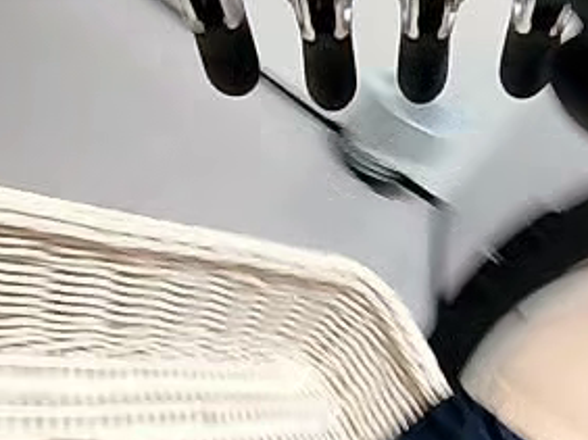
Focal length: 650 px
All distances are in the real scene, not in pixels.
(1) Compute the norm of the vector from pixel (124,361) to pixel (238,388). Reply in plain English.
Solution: I get 6.7cm.
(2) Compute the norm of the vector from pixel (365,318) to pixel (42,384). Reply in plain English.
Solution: I get 19.3cm.
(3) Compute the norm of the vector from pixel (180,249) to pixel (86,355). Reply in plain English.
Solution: I get 7.2cm.
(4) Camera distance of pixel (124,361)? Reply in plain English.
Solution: Pixel (124,361) sits about 34.5cm away.
